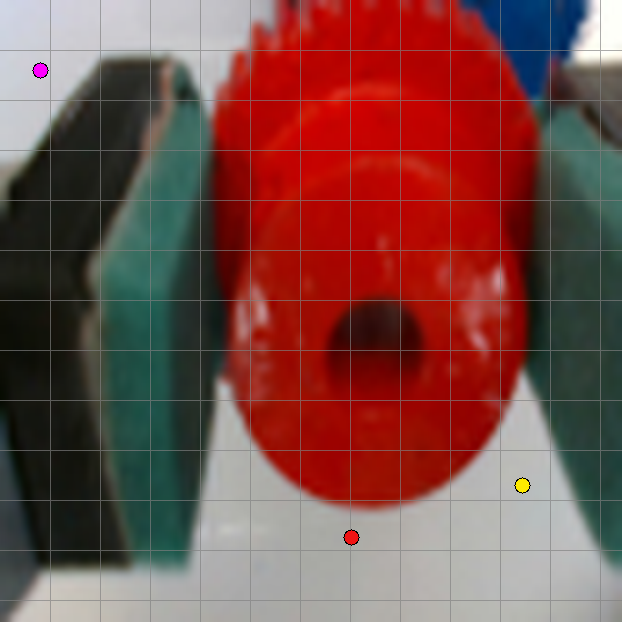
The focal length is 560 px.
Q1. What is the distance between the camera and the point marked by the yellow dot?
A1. About 360 millimeters

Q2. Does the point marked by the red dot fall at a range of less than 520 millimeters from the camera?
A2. Yes

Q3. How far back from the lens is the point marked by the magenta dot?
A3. About 304 millimeters

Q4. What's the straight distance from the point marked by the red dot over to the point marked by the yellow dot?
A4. About 124 millimeters

